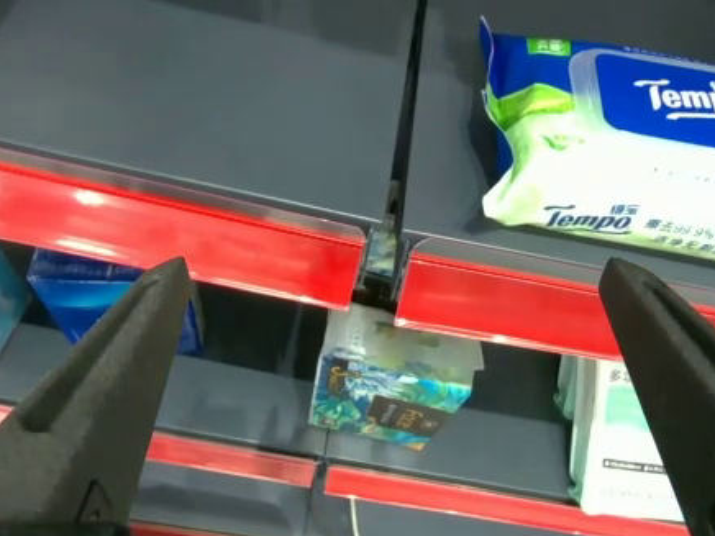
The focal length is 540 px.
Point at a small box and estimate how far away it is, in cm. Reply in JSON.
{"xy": [394, 371], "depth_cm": 46.9}
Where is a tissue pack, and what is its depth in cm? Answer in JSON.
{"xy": [671, 154], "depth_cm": 24.6}
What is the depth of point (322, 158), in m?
0.274
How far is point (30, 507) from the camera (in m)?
0.064
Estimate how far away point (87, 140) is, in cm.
25.5
